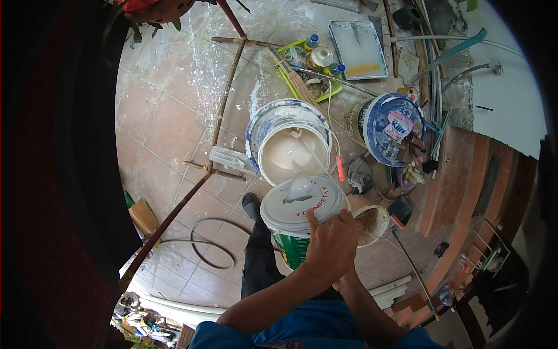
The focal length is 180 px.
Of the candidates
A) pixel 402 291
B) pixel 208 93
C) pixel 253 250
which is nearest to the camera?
pixel 253 250

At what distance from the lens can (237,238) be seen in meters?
1.23

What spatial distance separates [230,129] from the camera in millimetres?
937

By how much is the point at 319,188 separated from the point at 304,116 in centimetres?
30.5

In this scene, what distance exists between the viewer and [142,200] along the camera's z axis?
1080 mm

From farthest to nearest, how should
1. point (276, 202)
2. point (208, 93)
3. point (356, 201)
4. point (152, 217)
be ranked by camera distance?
point (152, 217)
point (356, 201)
point (208, 93)
point (276, 202)

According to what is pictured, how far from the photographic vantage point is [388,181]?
1016mm

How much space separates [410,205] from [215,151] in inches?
56.00

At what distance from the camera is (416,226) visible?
4.038 feet

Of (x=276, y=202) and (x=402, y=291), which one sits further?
(x=402, y=291)

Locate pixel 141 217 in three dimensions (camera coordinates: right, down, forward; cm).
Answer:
(-102.9, 28.0, 102.1)

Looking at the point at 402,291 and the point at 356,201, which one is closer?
the point at 356,201

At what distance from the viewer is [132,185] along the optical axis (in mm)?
1051

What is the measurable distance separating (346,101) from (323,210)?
0.79m

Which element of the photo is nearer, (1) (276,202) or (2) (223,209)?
(1) (276,202)

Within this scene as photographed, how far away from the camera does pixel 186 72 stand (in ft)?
2.60

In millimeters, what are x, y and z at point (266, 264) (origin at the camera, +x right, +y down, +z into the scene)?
(-47, 307, 599)

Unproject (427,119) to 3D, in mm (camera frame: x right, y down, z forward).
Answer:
(1051, -433, 877)

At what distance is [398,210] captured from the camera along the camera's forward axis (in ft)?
3.64

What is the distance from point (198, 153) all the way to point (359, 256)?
147.7 centimetres

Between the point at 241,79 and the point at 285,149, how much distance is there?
541 millimetres

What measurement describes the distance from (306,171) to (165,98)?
3.134 ft

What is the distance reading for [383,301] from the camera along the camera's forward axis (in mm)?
1729
